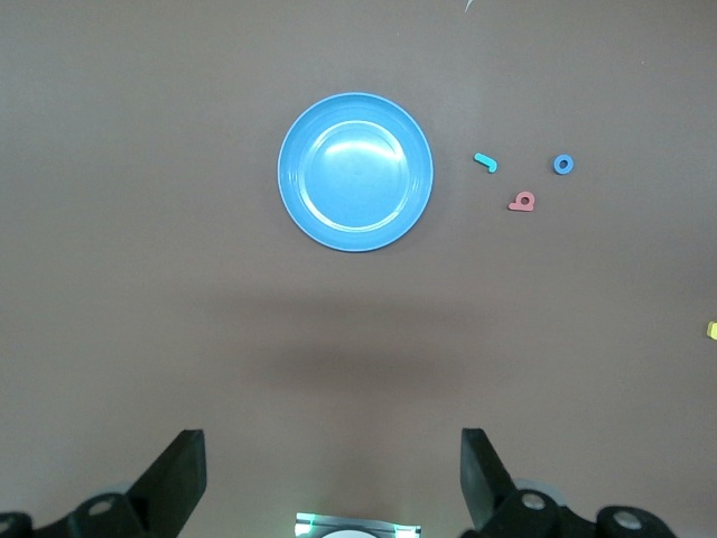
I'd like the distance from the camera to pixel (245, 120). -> Depth: 0.563 metres.
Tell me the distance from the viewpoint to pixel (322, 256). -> Roughly 0.594 metres.
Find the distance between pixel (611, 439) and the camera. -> It's about 0.637 metres away.
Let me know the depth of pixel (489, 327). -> Its depth is about 0.609 metres.
